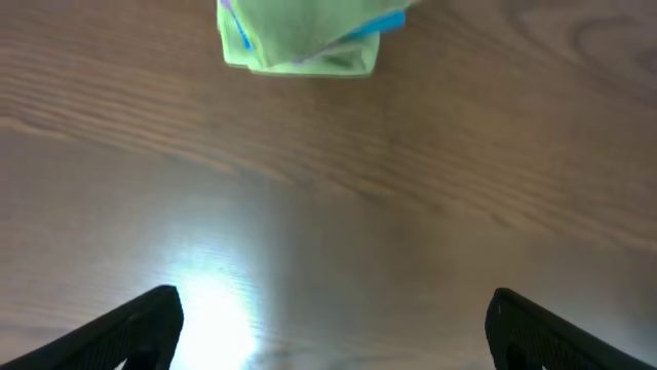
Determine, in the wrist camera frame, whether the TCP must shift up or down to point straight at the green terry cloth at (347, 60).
Up.
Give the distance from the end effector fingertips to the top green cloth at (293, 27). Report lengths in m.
0.213m.
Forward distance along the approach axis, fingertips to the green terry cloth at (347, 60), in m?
0.297m.
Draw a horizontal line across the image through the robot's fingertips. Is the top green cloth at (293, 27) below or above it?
Above.
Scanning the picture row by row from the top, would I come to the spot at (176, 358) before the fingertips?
No.
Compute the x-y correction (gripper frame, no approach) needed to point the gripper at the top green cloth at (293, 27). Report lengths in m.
Left: 0.027m and up: 0.069m.
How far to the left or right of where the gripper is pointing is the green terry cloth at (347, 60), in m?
Right: 0.018m.
